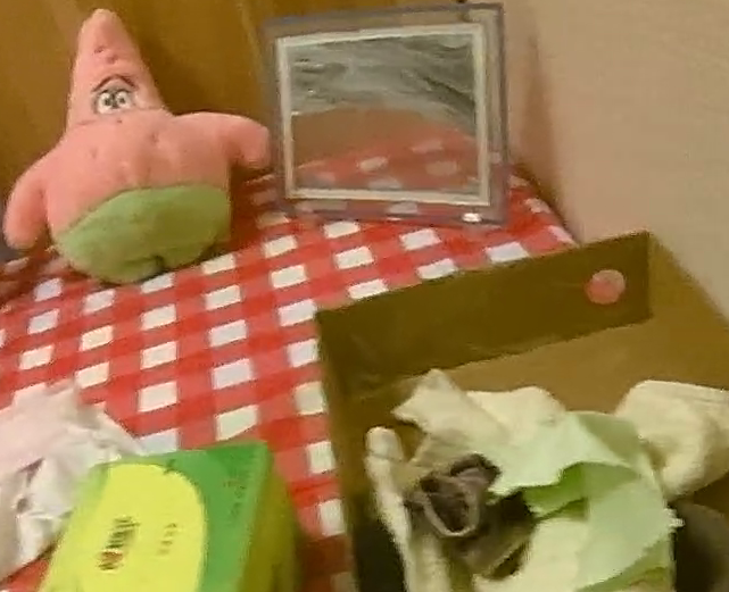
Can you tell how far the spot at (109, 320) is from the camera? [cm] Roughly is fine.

68 centimetres

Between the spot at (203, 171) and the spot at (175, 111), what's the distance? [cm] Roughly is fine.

13 centimetres

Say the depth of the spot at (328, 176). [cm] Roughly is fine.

72 centimetres

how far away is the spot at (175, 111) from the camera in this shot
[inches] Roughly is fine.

32 inches

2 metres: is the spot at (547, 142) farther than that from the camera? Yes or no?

no

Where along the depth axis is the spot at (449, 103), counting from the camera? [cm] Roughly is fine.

65 centimetres

